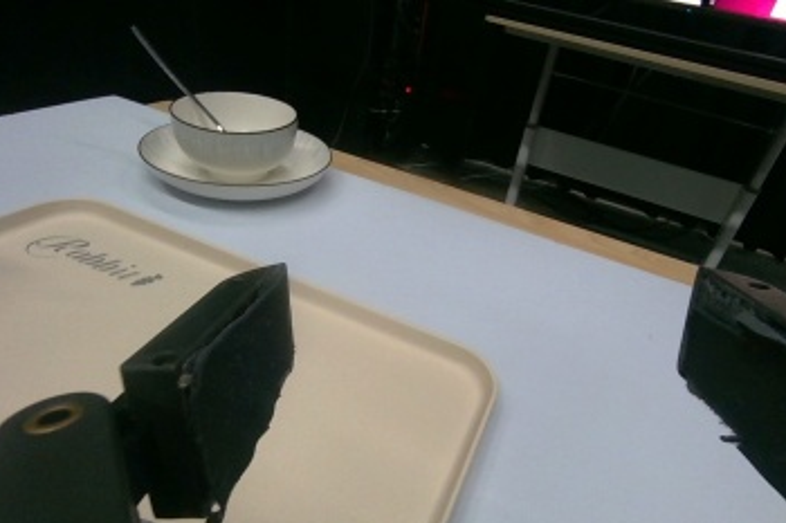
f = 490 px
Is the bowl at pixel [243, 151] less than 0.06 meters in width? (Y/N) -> N
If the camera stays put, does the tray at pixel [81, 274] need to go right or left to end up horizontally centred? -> right
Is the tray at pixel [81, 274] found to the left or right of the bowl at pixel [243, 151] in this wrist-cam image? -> left
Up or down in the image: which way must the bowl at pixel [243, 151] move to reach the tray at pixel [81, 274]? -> down
